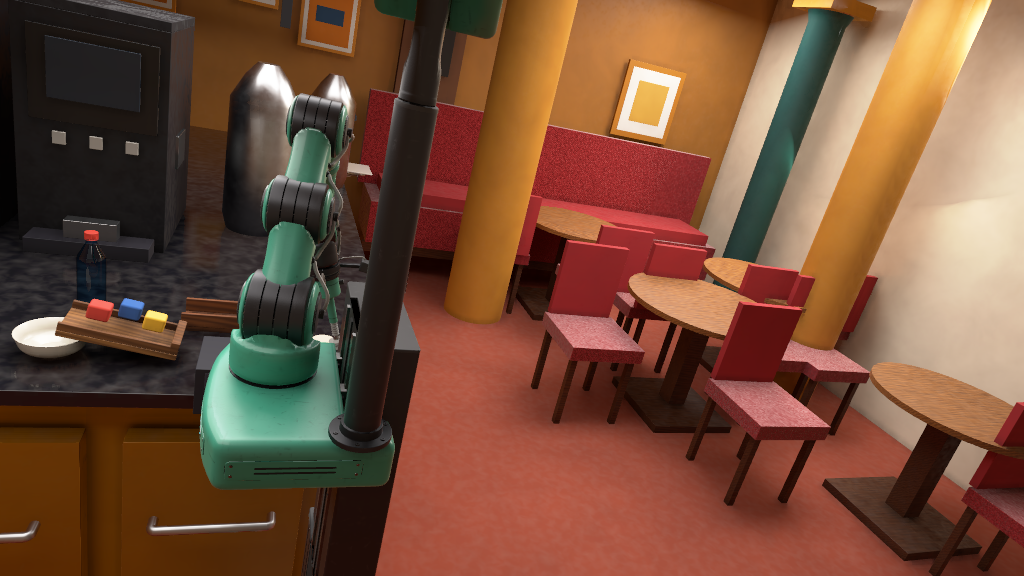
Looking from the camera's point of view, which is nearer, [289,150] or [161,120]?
[161,120]

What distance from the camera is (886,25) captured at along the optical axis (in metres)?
4.737

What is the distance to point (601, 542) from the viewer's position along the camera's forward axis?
2.748 m

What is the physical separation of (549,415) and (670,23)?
3.836 m

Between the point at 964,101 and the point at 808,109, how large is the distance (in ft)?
3.587

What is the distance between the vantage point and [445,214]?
4.869m

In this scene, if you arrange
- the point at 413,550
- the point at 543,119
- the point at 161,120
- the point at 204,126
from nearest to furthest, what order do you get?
the point at 161,120 → the point at 413,550 → the point at 543,119 → the point at 204,126

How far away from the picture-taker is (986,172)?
156.64 inches

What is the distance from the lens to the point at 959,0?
3478mm

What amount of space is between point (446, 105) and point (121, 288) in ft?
11.578

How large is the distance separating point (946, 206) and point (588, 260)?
2534mm

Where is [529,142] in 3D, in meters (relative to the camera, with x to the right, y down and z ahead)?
(0.115, -0.956, 4.142)

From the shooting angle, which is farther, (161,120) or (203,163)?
(203,163)

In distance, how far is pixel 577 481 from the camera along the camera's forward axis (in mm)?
3112

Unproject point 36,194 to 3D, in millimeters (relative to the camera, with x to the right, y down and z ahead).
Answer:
(-1532, -301, 2031)

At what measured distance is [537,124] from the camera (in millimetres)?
4119

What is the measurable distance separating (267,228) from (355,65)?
14.414 feet

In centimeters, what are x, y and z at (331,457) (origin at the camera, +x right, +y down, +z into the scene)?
(-25.0, 23.4, 87.2)

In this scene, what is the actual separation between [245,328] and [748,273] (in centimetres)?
369.8

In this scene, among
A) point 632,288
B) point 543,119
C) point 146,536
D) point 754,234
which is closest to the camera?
point 146,536

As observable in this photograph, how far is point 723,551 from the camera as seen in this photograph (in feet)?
9.437

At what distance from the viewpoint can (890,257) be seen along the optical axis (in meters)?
4.537
